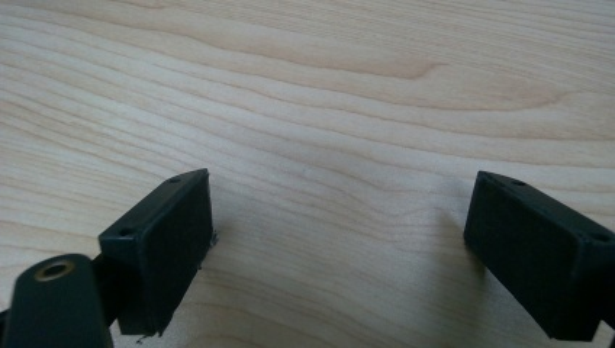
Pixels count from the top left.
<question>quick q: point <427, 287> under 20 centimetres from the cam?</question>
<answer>Yes.</answer>
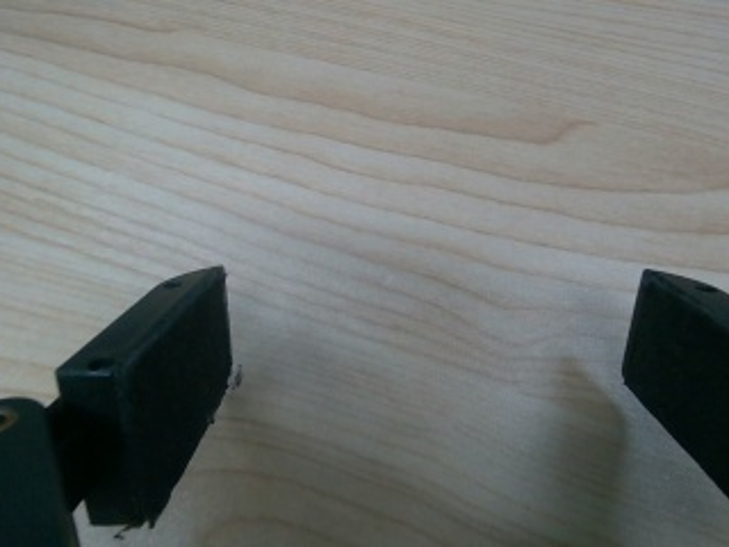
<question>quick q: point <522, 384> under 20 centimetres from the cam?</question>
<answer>Yes.</answer>
